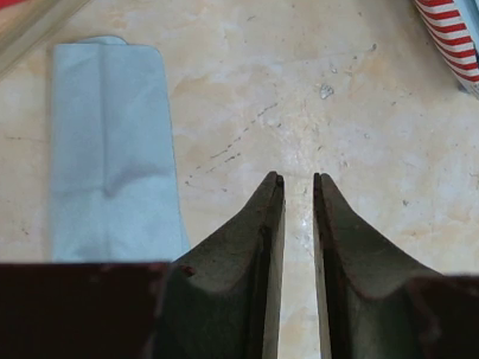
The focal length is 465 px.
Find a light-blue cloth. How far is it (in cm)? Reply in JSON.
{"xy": [107, 150], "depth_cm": 23.2}
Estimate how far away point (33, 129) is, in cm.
22.4
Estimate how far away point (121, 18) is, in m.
0.239
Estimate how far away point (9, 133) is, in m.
0.220
